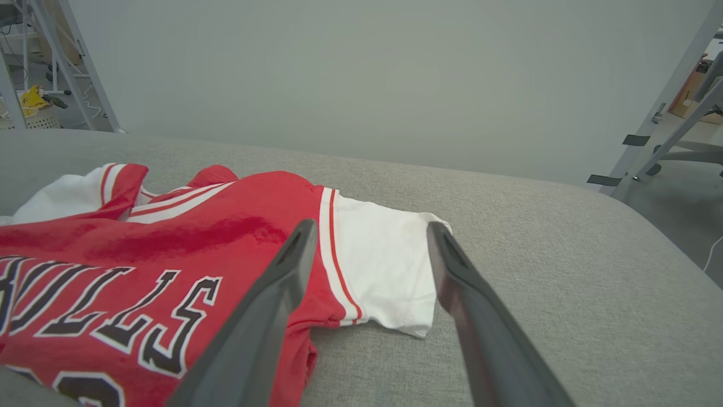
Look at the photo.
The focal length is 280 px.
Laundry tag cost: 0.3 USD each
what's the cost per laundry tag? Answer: It's 0.3 USD each.
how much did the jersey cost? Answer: Can't tell, nothing in the photo shows what it cost.
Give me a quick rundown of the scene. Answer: A red and white jersey with dark, white-outlined lettering lies loosely on a grey textured surface, with two blurry gripper fingers in the foreground. Behind it is a plain pale panel, with metal frame legs and some clutter visible at the sides.
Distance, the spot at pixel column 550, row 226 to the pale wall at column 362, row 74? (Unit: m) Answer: approx. 0.412m
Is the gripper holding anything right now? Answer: No, the fingers are open with nothing gripped between them.
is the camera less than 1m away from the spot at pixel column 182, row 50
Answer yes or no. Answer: yes
